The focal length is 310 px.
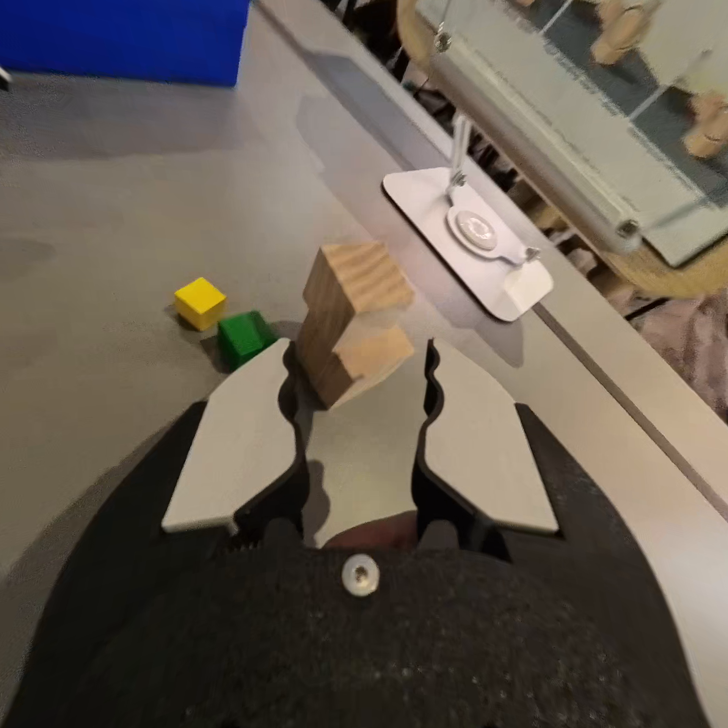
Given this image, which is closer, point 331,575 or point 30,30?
point 331,575

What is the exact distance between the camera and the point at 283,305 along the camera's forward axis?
0.756ft

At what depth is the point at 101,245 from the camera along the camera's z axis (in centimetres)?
19.5

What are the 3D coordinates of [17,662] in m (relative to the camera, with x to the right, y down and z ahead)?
(-0.129, 0.111, 0.114)

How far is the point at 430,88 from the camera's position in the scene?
244.1 cm

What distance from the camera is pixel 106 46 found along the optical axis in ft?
0.796

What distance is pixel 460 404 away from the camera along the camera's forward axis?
90mm

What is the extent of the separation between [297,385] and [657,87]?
309 millimetres

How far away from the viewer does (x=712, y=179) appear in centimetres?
20.1

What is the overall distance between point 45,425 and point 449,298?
12.13 inches

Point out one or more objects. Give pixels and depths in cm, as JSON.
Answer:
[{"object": "green cube", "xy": [244, 339], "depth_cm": 17.9}]

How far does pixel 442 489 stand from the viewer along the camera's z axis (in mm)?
67

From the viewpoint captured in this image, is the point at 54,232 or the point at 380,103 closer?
the point at 54,232

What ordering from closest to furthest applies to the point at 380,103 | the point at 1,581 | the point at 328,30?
the point at 1,581 → the point at 380,103 → the point at 328,30

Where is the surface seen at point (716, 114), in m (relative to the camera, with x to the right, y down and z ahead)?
(0.224, -0.158, 0.194)

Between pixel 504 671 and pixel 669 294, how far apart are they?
0.287m

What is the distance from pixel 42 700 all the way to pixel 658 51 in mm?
374

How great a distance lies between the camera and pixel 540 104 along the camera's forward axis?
8.85 inches
